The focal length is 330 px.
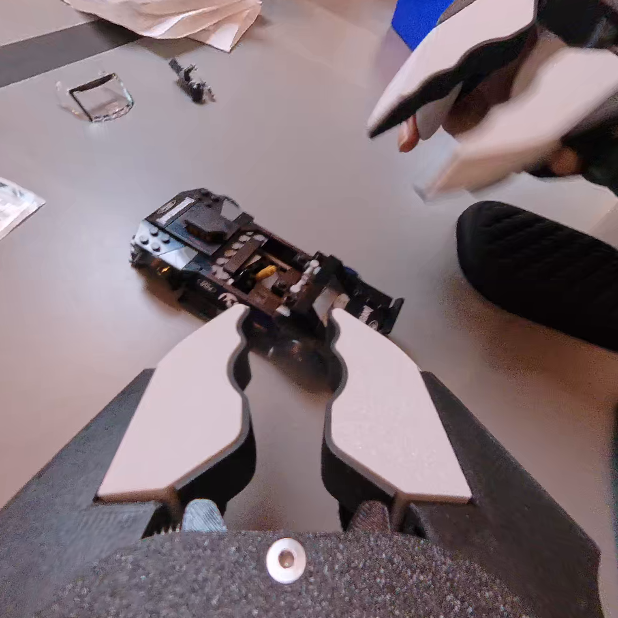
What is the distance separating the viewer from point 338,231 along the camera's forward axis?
0.28m

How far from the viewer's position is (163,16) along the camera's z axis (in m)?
0.37

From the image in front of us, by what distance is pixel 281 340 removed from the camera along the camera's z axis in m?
0.19

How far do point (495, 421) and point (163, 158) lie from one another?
0.31 meters

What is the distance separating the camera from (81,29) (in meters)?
0.34

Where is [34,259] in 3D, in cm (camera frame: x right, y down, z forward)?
(-16.3, -2.8, 18.8)

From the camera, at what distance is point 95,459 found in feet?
0.20

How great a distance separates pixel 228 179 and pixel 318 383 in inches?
7.32

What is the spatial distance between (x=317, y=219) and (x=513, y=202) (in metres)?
0.24

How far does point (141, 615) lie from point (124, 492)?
0.02m

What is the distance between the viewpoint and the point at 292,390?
0.616 ft

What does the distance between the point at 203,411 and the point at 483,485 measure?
62mm

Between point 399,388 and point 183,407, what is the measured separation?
0.183ft

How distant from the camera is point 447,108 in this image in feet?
0.68

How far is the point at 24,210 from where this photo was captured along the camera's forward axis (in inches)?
7.98

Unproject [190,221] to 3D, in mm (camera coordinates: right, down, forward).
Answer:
(-70, -50, 193)

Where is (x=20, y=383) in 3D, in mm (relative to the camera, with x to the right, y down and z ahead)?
(-141, 37, 150)

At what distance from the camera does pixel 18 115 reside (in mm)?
249
